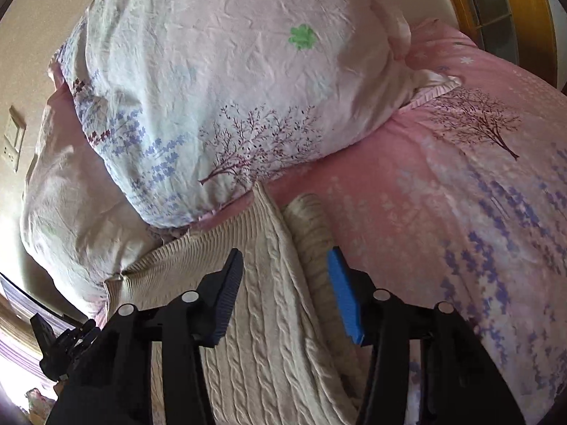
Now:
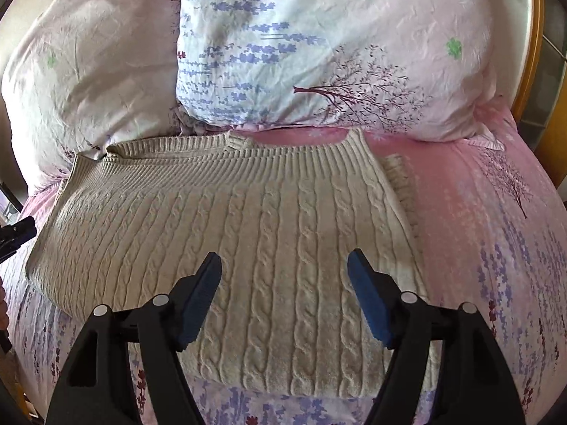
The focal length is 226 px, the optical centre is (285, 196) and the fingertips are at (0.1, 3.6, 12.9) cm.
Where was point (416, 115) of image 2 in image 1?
[313, 135]
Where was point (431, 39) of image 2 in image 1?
[267, 54]
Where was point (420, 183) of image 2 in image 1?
[350, 204]
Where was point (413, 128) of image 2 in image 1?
[322, 146]
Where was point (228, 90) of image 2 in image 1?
[165, 205]
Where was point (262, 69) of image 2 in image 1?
[170, 181]
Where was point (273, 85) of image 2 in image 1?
[185, 188]
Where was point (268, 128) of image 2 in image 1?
[218, 210]
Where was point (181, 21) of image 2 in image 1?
[108, 170]
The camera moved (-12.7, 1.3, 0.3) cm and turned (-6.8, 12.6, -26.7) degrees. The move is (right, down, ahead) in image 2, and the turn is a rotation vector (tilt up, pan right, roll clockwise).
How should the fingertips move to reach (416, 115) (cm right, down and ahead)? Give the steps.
Same point in image 1: (313, 135)
Lens distortion: too large to triangulate
Depth by eye ≈ 19.9 cm
Right of the camera ≈ 14.0 cm
Down from the camera ≈ -8.6 cm
Offset = (right, down, depth) − fingertips = (14.0, -8.6, 19.9) − (0.1, 3.6, 12.9) = (13.9, -12.2, 7.0) cm
Is that point where the fingertips would close? no
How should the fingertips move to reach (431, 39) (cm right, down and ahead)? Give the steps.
Same point in image 1: (267, 54)
Lens distortion: too large to triangulate
Depth by eye ≈ 14.0 cm
Right of the camera ≈ 13.9 cm
Down from the camera ≈ -15.0 cm
Offset = (right, down, depth) − fingertips = (13.9, -15.0, 14.0) − (0.1, 3.6, 12.9) = (13.8, -18.6, 1.1) cm
Is that point where the fingertips would close? no
